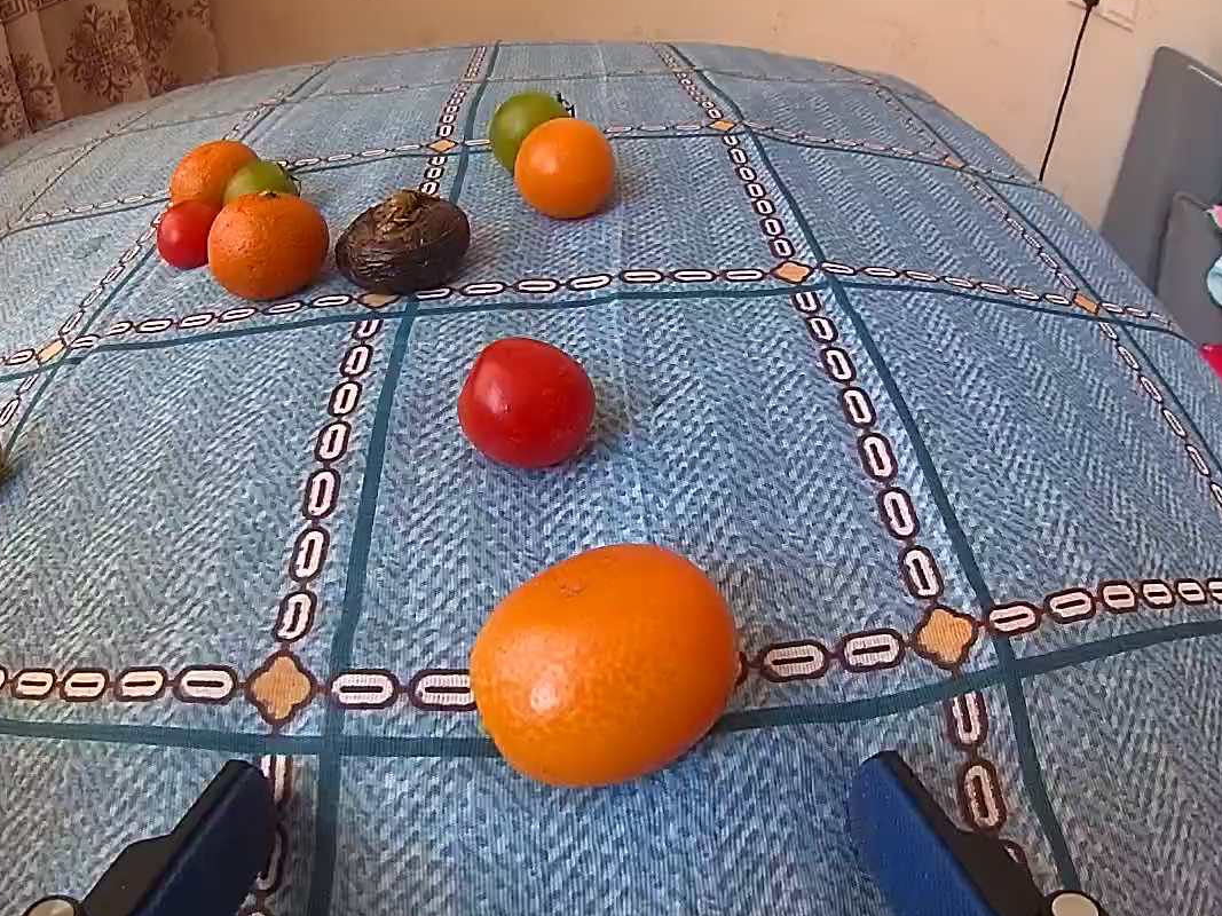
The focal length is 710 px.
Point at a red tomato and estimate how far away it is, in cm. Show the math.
Pixel: (526, 400)
Edge pixels: (467, 380), (588, 429)
Span in the image = √((588 − 467)² + (429 − 380)²) = 131 px
True span ≈ 2.7 cm
Distance from the camera = focal length × true span / span in the image = 710 × 2.7 / 131 = 14.6 cm
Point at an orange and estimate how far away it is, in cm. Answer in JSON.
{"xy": [602, 664], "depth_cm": 9.5}
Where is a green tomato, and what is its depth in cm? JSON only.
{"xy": [520, 111], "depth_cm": 23.1}
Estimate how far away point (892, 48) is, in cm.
84.4
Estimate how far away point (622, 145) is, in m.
0.262
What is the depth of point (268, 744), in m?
0.116
